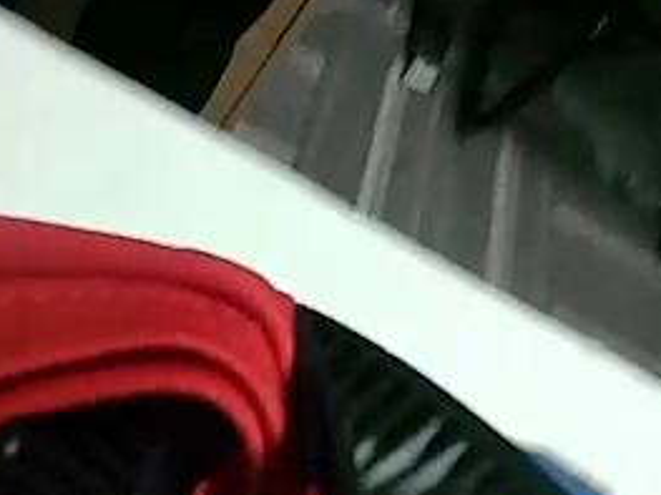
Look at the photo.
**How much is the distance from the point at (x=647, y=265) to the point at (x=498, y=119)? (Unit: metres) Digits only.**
0.36

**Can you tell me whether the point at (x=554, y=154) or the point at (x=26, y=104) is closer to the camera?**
point at (x=26, y=104)

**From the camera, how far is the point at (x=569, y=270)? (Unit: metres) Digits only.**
1.82

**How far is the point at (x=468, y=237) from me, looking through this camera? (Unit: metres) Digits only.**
1.75

